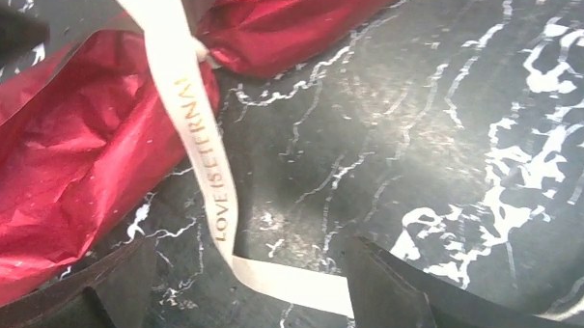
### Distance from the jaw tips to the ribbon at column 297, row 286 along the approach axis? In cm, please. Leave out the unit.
5

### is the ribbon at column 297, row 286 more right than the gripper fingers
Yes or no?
Yes

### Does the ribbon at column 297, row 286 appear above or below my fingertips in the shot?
Below

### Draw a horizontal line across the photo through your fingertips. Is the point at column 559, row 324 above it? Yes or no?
No

